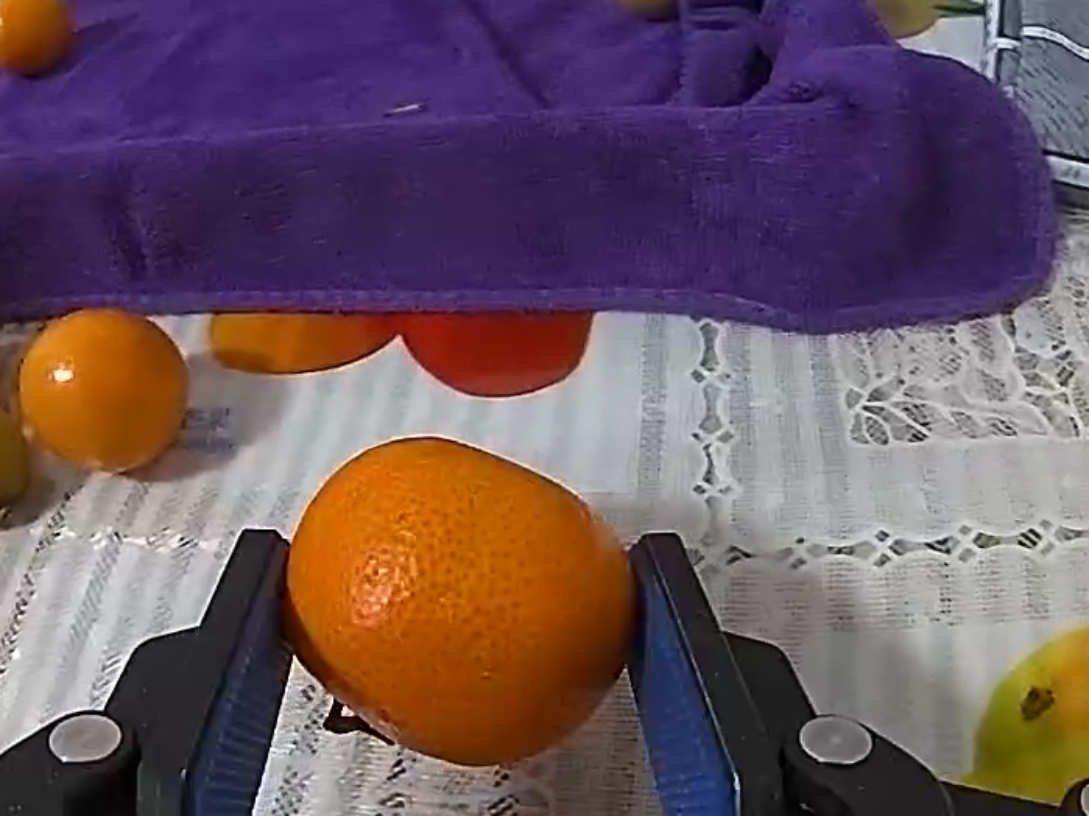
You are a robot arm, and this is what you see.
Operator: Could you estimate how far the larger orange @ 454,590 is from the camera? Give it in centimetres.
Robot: Approx. 9.9 centimetres.
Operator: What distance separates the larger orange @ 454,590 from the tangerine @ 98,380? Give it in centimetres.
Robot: Approx. 9.6 centimetres.
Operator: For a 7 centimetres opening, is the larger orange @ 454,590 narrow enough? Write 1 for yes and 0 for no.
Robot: 1
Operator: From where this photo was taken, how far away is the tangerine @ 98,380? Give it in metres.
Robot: Approx. 0.168 metres.
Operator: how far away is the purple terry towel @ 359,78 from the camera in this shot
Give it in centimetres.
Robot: Approx. 26.1 centimetres.
